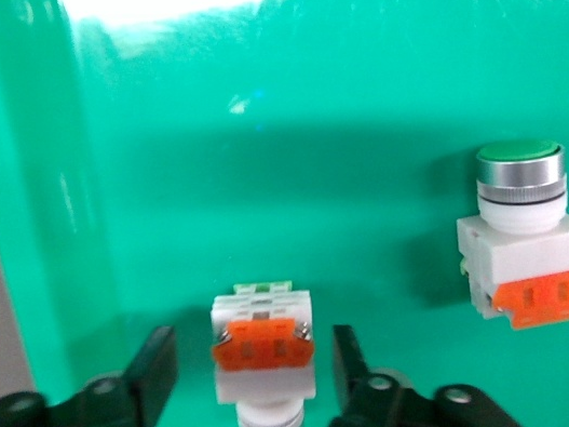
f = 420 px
the surface at (185, 69) depth estimate: 14.6 centimetres
the surface at (270, 333) camera range: 14.9 centimetres
the surface at (340, 374) depth: 13.9 centimetres
measured depth of the surface at (505, 190): 13.9 centimetres
the surface at (138, 338) to the surface at (173, 176) straight line: 7.4 centimetres
the surface at (138, 338) depth from viewpoint: 17.9 centimetres
